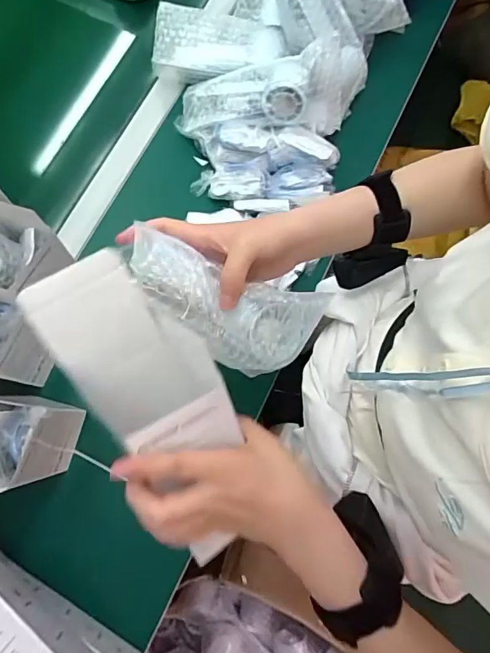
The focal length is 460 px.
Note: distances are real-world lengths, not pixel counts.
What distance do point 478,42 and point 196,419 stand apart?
162.8 centimetres

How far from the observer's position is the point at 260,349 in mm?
375

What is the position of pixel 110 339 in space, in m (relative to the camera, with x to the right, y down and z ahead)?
(-0.094, 0.008, 0.321)

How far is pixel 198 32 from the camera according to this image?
1.950ft

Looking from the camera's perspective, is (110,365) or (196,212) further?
(196,212)

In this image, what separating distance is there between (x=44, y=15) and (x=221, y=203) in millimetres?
515

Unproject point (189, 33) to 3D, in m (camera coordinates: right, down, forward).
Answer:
(-0.074, -0.394, 0.594)

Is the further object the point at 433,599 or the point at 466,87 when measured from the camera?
the point at 466,87

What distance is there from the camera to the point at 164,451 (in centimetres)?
29.8

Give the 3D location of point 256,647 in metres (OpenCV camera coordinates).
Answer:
(0.019, 0.572, 0.863)

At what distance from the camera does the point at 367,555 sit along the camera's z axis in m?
0.348

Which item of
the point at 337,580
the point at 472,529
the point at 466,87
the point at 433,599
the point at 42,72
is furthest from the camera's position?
the point at 466,87

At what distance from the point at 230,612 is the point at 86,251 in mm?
692

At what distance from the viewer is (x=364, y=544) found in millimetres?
355

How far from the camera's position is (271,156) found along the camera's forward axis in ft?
1.957

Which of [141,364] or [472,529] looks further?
[141,364]

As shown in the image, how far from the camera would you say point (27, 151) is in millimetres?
1012

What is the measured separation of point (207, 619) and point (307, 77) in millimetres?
889

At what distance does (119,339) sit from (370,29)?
57.4cm

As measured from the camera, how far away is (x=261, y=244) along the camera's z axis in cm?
35.5

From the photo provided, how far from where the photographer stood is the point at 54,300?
0.962ft

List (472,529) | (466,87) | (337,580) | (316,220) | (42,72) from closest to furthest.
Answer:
(472,529), (337,580), (316,220), (42,72), (466,87)

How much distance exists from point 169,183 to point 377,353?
358 mm
